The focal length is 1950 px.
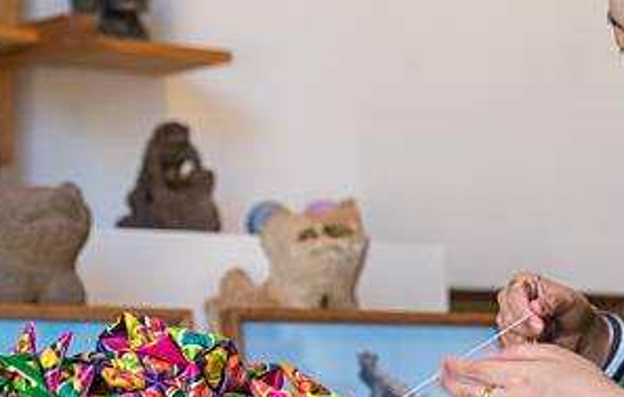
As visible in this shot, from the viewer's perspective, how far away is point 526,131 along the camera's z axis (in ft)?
11.5

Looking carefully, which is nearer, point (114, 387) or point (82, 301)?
point (114, 387)

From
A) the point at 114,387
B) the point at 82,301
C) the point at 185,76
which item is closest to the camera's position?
the point at 114,387

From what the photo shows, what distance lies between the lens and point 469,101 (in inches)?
135

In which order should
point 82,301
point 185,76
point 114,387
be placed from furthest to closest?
point 185,76 > point 82,301 > point 114,387

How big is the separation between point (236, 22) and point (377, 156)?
345mm

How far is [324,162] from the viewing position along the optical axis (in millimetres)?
3271

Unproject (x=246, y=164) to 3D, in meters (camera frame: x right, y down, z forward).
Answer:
(-0.11, -0.05, 3.20)

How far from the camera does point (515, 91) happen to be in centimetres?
350

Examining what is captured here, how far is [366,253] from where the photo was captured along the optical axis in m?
2.80

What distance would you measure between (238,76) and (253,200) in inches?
8.0

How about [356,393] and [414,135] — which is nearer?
[356,393]

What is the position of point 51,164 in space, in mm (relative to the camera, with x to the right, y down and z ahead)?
(-397, -51, 3012)

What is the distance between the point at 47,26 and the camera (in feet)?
9.33

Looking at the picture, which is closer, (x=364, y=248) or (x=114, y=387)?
(x=114, y=387)

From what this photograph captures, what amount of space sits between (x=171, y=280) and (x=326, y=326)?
0.75 feet

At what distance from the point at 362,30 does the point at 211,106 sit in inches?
12.6

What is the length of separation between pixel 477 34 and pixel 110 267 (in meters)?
1.02

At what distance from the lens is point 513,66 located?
3.49 m

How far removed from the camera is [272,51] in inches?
127

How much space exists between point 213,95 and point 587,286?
83cm

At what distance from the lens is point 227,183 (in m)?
3.17

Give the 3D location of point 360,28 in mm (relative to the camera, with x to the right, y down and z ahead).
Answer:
(82, -290, 3320)
